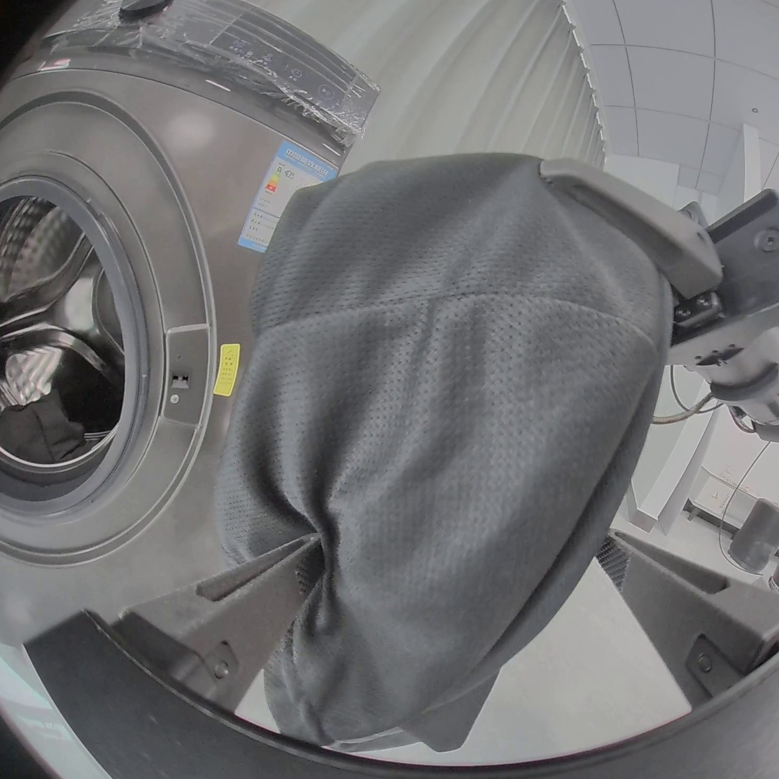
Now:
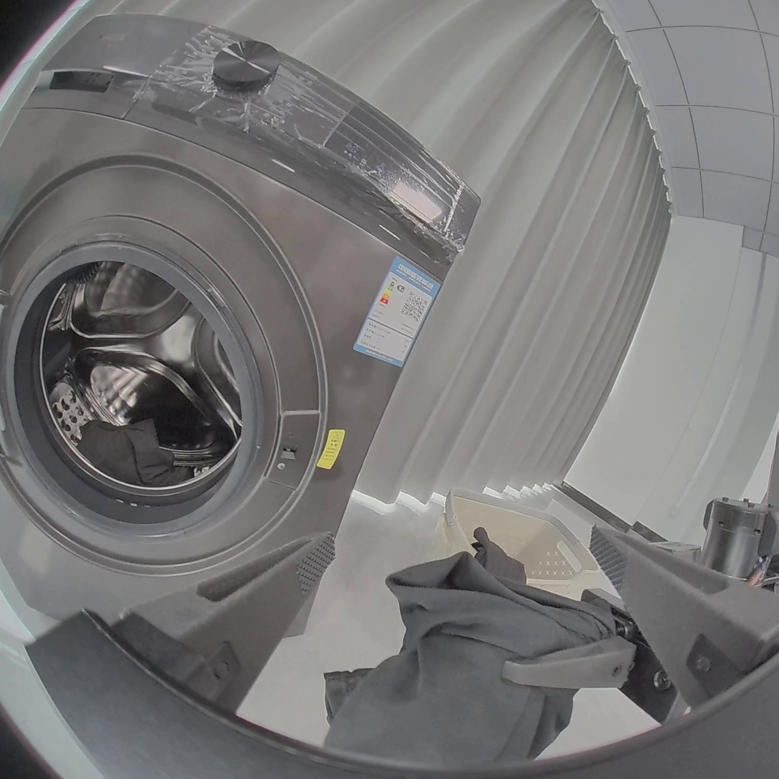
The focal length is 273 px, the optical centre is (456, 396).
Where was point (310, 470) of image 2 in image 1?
[208, 401]
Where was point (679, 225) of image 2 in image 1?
[613, 163]
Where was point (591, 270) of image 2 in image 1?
hidden
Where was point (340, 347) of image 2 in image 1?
[223, 244]
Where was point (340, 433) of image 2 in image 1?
[235, 349]
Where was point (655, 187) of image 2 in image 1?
[588, 124]
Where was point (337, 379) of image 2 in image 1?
[222, 283]
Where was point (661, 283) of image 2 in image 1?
hidden
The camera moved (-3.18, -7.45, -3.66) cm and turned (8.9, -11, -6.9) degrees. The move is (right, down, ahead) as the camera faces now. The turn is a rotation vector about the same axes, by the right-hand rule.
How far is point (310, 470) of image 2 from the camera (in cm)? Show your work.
Match in image 1: (208, 401)
Lens distortion: too large to triangulate
Depth by eye ≈ 29.9 cm
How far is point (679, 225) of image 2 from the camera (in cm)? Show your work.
Match in image 1: (613, 163)
Lens distortion: too large to triangulate
Depth by eye ≈ 189.7 cm
